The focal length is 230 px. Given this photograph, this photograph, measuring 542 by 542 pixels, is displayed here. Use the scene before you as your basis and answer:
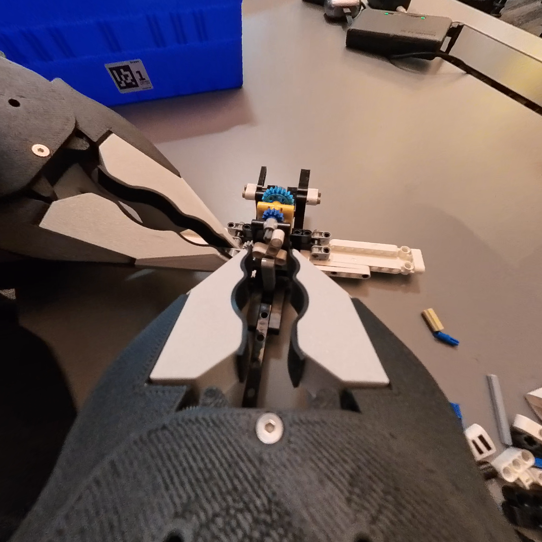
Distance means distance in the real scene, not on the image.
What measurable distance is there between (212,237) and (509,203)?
0.283 metres

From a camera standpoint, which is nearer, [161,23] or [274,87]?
[161,23]

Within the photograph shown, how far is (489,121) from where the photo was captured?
0.900 ft

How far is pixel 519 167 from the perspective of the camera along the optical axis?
0.242 metres

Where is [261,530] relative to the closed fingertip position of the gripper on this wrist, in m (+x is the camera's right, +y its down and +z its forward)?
(-0.002, 0.057, -0.115)

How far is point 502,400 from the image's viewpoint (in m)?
0.151

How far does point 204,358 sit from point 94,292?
0.558 feet

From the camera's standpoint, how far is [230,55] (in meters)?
0.270

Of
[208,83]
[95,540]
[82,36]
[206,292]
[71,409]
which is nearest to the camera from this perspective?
[95,540]

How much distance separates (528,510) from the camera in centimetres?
12.2

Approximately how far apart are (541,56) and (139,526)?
2.058 ft

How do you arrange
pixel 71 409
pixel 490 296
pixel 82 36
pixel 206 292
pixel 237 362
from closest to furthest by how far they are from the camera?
1. pixel 237 362
2. pixel 206 292
3. pixel 71 409
4. pixel 490 296
5. pixel 82 36

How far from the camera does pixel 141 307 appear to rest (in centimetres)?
18.0

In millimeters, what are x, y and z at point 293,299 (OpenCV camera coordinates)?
(11, 14, 112)

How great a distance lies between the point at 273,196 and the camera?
0.150 meters

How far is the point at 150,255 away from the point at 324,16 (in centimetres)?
53.7

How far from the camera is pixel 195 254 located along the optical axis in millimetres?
138

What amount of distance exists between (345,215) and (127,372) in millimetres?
207

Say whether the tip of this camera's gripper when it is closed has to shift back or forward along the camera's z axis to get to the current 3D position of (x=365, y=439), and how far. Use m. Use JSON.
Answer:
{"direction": "back", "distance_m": 0.105}

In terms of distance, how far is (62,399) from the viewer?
5.86 inches

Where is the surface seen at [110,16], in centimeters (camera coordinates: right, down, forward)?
(-15.4, -24.4, 21.9)

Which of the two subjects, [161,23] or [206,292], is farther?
[161,23]

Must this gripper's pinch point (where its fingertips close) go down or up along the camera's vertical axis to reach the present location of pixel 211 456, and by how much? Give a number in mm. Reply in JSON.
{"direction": "down", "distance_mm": 52}

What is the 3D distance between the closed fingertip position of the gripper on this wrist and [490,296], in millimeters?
182

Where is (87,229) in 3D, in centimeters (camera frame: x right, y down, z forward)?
(-9.0, -2.1, 11.2)

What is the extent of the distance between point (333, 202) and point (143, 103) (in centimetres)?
27.8

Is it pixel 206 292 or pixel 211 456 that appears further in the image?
pixel 206 292
